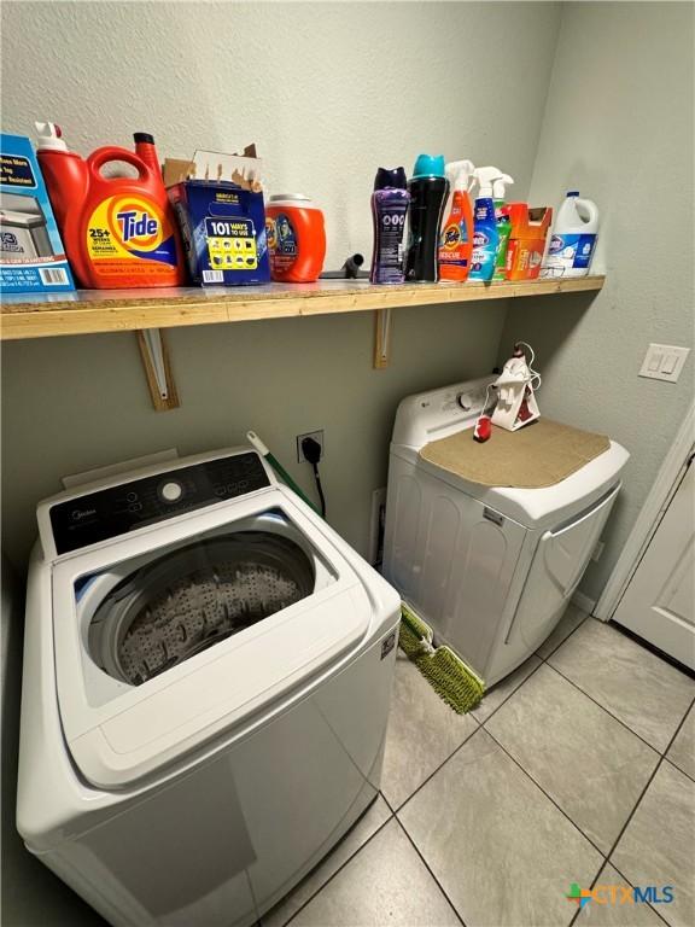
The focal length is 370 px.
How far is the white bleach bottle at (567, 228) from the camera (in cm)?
133.3
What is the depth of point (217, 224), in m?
0.788
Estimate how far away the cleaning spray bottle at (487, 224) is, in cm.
109.5
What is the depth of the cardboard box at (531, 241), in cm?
119.5
